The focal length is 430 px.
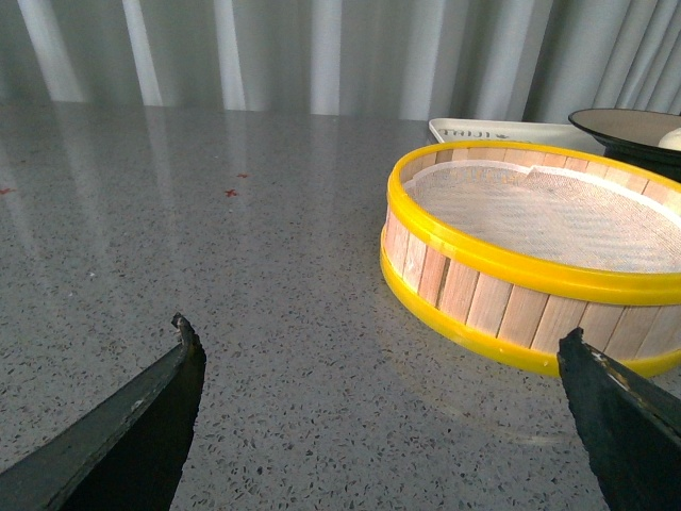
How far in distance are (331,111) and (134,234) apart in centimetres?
45.5

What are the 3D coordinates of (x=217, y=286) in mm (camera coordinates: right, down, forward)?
(-82, 17, 287)

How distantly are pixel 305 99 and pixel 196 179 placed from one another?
13.26 inches

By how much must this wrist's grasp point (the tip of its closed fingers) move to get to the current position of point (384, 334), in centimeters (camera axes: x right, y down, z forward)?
(1.8, 2.2, 15.3)

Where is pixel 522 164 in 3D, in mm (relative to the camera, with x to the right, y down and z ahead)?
(166, -88, 383)

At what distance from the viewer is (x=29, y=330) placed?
243 millimetres

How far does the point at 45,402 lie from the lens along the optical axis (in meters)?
0.20

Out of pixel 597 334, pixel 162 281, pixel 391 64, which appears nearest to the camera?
pixel 597 334

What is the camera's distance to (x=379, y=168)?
49.7 cm

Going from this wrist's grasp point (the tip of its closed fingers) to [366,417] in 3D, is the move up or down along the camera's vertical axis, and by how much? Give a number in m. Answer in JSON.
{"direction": "down", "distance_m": 0.053}

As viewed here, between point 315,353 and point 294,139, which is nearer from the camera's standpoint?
point 315,353

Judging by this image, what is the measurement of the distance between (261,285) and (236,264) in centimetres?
3.3

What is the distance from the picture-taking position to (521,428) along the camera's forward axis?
0.667 feet

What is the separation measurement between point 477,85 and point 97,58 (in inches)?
24.69

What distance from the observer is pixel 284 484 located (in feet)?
0.57

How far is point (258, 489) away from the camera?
171 millimetres

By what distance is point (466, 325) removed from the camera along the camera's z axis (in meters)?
0.24

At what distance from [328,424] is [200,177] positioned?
0.33m

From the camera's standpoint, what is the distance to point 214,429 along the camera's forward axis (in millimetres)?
194

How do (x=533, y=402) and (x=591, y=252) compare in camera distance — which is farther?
(x=591, y=252)

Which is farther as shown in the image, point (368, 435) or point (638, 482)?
point (368, 435)

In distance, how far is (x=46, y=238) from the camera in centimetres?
32.9

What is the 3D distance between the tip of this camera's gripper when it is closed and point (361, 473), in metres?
0.10

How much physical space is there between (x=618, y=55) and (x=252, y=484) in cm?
77.6

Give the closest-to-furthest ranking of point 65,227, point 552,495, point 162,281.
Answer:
point 552,495 < point 162,281 < point 65,227

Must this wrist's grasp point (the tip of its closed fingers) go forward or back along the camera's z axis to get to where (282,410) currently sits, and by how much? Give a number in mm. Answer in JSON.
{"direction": "forward", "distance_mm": 103}

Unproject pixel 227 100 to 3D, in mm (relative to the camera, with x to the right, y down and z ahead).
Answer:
(-187, -268, 702)
